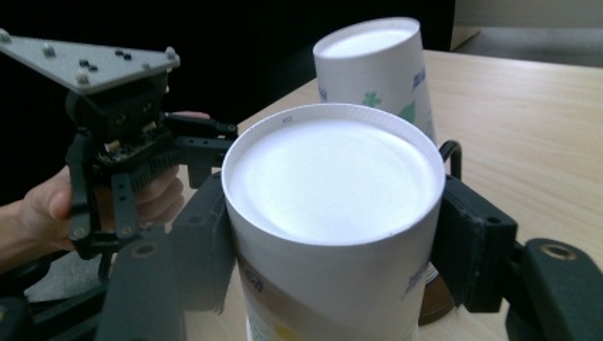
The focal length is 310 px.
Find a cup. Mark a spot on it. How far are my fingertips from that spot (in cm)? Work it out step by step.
Where the fingertips would meet: pixel (325, 188), depth ≈ 11.2 cm
Cup: pixel (333, 174), depth ≈ 7.9 cm
Ahead = object depth - fingertip depth = 7.9 - 11.2 = -3.3 cm
Right of the fingertips ≈ 0.0 cm
Down from the fingertips ≈ -0.6 cm
Total distance = sqrt(ahead^2 + right^2 + down^2) = sqrt((-3.3)^2 + 0.0^2 + (-0.6)^2) = 3.4 cm
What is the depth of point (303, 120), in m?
0.093
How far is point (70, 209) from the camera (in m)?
0.161
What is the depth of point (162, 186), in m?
0.232
